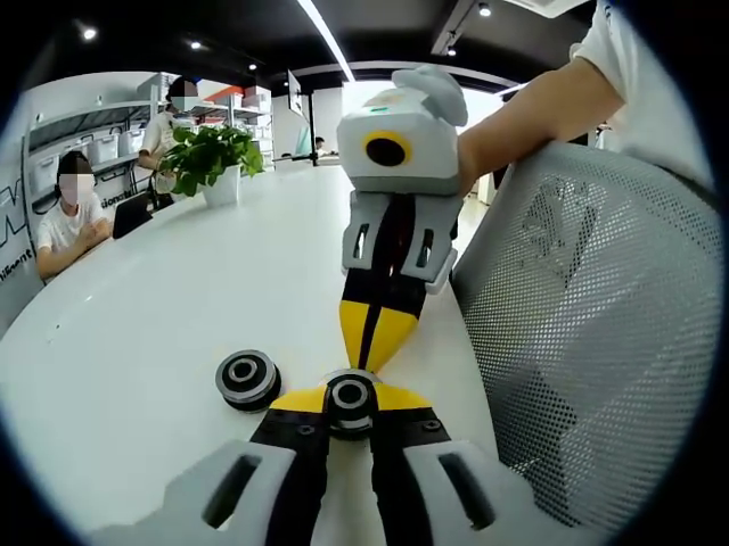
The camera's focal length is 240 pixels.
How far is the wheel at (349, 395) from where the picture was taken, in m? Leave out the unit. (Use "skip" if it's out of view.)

0.119

